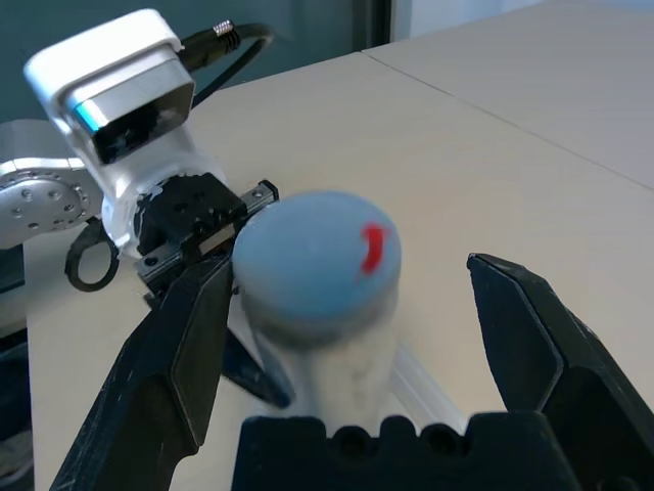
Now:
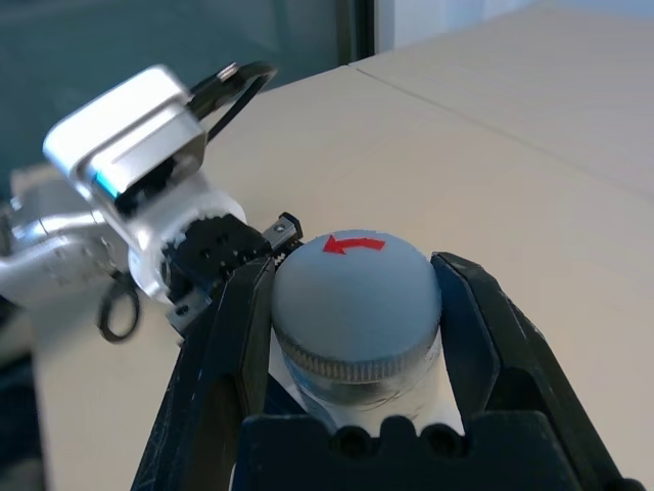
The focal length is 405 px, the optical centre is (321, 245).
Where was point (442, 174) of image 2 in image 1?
[440, 160]
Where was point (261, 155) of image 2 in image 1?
[261, 128]
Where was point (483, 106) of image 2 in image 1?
[490, 100]
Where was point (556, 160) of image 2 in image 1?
[556, 155]
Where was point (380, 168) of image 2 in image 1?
[378, 149]
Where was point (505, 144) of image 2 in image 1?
[507, 137]
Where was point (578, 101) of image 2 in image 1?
[586, 103]
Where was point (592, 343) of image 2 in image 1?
hidden
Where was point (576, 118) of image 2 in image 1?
[582, 118]
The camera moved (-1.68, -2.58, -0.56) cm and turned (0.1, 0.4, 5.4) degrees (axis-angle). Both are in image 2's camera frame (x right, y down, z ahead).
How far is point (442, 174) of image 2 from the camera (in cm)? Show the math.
Match in image 1: (440, 160)
Lens distortion: small
Corrected for the turn = (440, 160) rotated by (-0.1, -0.4, -5.4) degrees = (428, 150)
Parallax in y = 150 - 174 = -24 px
Pixels from centre = 150 - 245 = -95 px
Depth = (focal length · move down - pixels from centre · move ahead) / parallax = (405 · (-2.58) - (-95) · (-0.56)) / (-24) = (-1044.9 - 53.2) / (-24) = -1098.1 / (-24) = 45.8 cm
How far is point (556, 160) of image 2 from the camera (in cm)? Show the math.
Match in image 1: (556, 155)
Lens distortion: small
Corrected for the turn = (556, 155) rotated by (-0.1, -0.4, -5.4) degrees = (543, 135)
Parallax in y = 135 - 160 = -25 px
Pixels from centre = 135 - 245 = -110 px
Depth = (focal length · move down - pixels from centre · move ahead) / parallax = (405 · (-2.58) - (-110) · (-0.56)) / (-25) = (-1044.9 - 61.6) / (-25) = -1106.5 / (-25) = 44.3 cm
